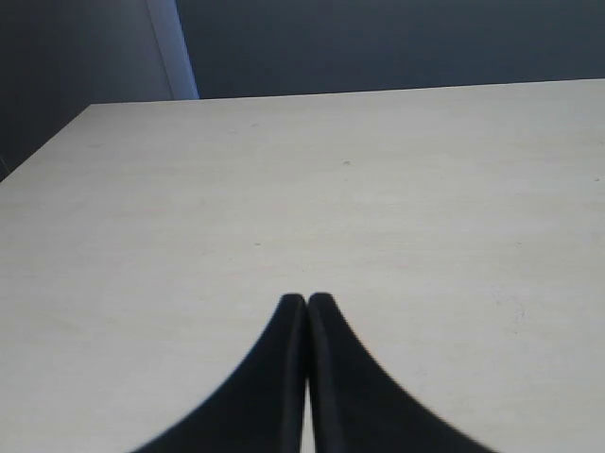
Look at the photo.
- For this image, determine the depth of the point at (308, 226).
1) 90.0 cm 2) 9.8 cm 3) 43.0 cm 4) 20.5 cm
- 3)
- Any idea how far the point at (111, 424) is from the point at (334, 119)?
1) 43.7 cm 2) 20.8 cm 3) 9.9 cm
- 1)
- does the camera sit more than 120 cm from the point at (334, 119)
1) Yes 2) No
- 2)
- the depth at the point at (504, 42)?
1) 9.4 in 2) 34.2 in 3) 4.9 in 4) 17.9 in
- 2)
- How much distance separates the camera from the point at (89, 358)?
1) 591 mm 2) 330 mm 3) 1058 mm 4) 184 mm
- 2)
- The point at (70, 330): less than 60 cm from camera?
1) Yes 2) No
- 1)
